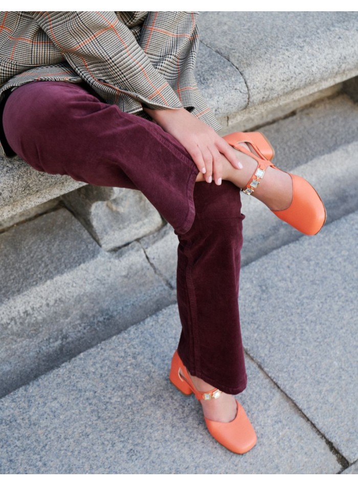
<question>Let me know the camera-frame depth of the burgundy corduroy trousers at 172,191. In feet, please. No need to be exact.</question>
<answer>5 feet.</answer>
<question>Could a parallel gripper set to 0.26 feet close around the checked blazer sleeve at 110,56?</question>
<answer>Nope.</answer>
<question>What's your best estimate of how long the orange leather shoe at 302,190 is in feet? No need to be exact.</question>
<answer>1 foot.</answer>
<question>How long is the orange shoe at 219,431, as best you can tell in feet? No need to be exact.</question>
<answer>1 foot.</answer>
